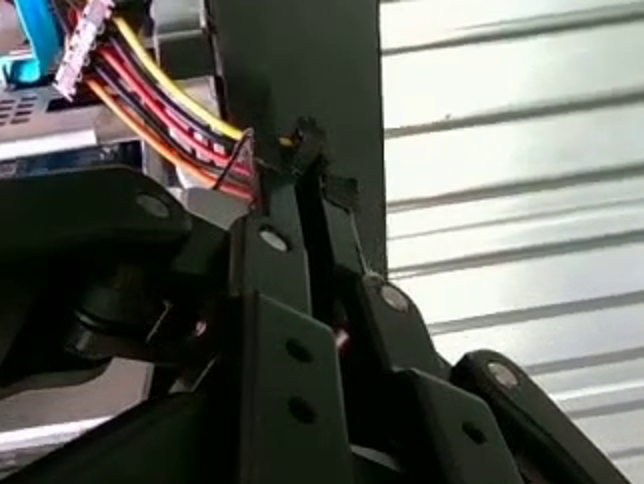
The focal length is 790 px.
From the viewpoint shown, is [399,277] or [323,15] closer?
[323,15]

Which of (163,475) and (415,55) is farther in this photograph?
(415,55)

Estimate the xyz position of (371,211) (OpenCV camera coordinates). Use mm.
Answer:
(12, -8, 196)

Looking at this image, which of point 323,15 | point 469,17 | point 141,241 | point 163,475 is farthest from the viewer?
point 469,17

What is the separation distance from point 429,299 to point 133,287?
13.09 inches

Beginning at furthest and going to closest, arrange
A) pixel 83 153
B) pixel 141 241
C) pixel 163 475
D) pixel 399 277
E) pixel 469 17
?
pixel 399 277 → pixel 469 17 → pixel 83 153 → pixel 141 241 → pixel 163 475

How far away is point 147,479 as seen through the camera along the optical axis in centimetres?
7.4

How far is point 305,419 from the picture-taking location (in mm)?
85

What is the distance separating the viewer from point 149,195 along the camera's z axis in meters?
0.114

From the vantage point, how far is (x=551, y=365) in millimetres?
464

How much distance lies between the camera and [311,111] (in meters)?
0.181

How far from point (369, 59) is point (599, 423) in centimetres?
38.3

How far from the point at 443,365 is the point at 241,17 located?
88mm

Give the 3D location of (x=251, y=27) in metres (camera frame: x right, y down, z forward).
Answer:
(-0.015, -0.046, 0.169)

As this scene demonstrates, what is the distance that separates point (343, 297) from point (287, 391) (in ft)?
0.152

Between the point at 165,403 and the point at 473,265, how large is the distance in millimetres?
349

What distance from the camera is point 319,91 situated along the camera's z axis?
0.585ft

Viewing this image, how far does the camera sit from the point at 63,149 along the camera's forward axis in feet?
0.654

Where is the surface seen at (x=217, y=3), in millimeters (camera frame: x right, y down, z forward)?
(-22, -50, 165)

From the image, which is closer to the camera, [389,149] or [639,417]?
[389,149]

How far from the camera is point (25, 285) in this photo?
0.092 meters

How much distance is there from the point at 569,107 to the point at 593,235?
0.247 feet

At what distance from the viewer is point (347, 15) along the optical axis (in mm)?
170
